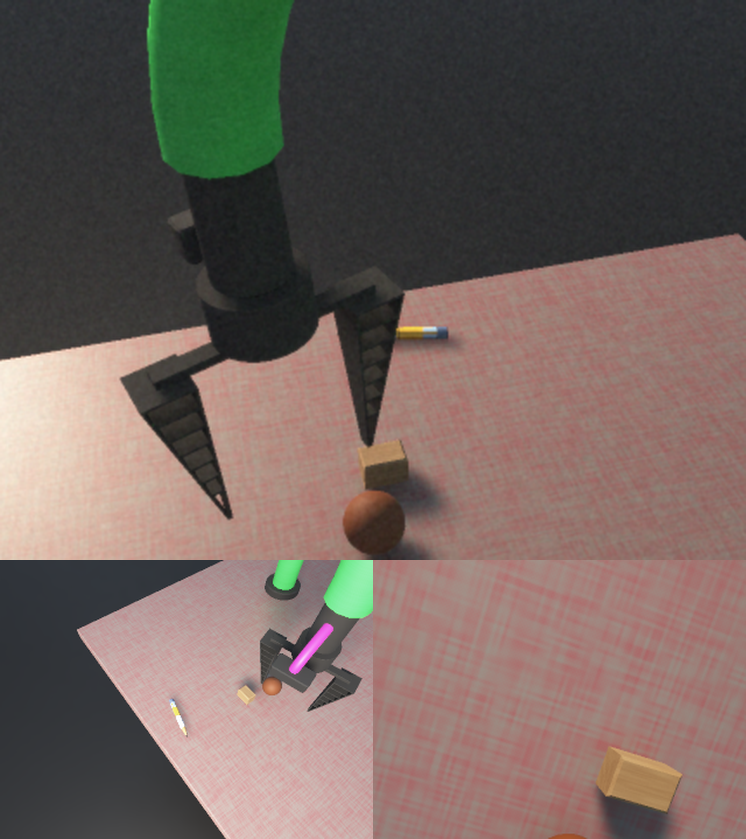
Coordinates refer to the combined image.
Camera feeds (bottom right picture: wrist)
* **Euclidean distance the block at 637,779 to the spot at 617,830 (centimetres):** 4.1
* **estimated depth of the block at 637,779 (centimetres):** 17.8
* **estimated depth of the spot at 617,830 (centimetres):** 20.4
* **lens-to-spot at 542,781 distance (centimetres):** 19.5
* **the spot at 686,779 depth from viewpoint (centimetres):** 20.7
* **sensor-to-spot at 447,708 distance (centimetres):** 18.5
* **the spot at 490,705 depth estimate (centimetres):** 18.8
